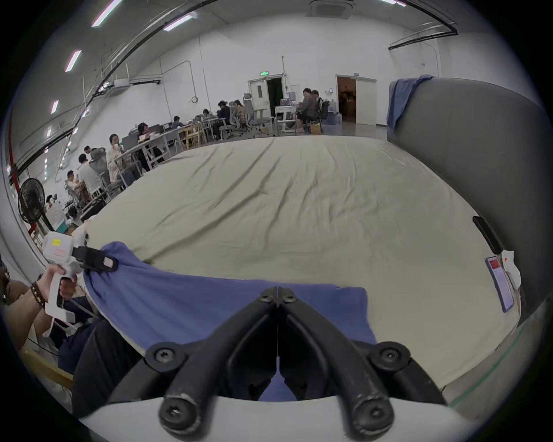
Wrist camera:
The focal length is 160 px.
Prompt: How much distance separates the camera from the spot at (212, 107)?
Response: 5.85 m

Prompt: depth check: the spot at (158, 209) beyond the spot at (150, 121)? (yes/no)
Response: no

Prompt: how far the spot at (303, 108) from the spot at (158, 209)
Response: 4.01 m

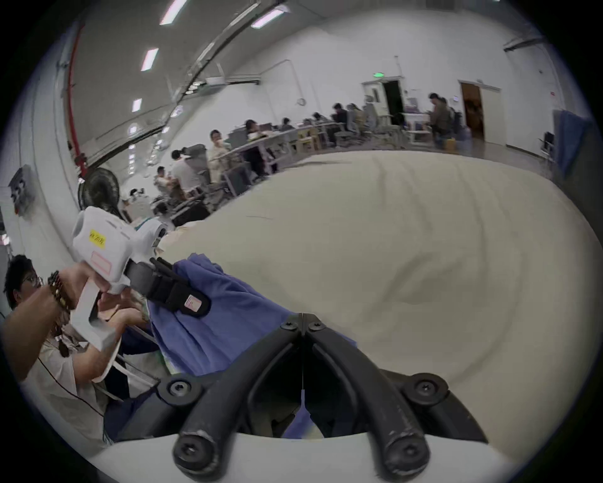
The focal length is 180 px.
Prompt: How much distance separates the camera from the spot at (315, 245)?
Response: 0.41 m

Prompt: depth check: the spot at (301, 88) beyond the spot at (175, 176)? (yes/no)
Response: yes

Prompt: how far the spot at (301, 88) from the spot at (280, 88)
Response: 1.13 m

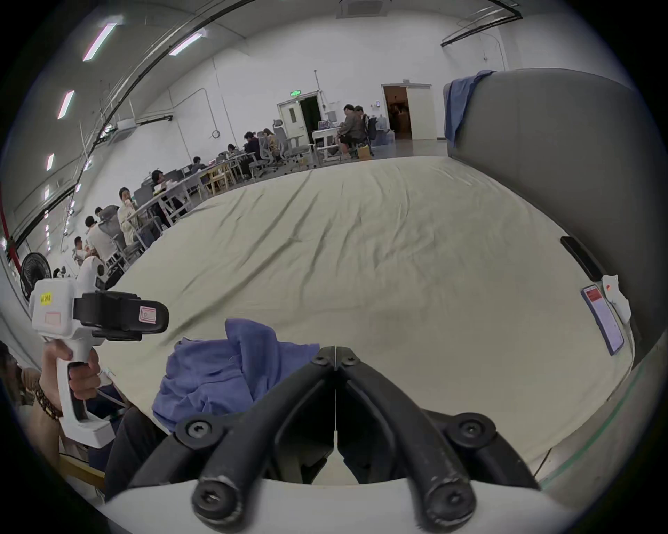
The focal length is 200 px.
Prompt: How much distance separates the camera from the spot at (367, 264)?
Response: 0.38 m

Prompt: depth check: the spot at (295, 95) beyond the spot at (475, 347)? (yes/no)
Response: yes

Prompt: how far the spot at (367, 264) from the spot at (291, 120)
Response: 7.28 m

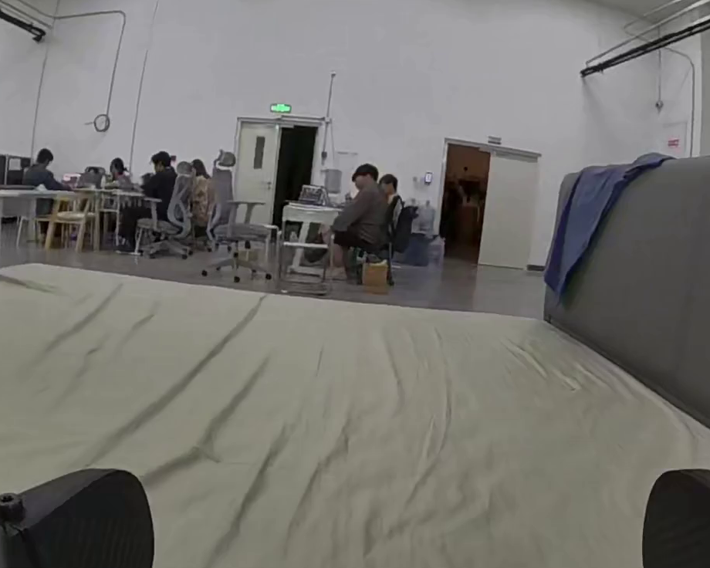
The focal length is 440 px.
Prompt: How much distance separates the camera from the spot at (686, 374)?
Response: 0.67 m

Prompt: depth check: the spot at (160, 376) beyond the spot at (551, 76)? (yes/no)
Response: no

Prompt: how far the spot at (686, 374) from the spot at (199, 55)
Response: 8.05 m

